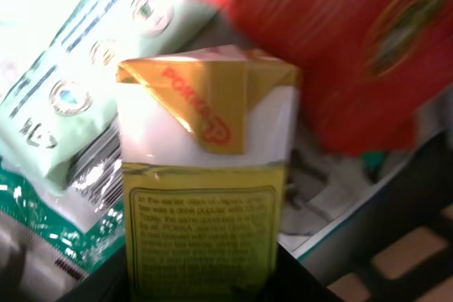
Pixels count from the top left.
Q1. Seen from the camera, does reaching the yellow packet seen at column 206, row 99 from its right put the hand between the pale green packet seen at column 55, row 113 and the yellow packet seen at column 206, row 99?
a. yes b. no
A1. b

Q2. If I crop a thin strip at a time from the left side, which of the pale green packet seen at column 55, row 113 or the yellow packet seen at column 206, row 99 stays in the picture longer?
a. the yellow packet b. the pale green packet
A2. a

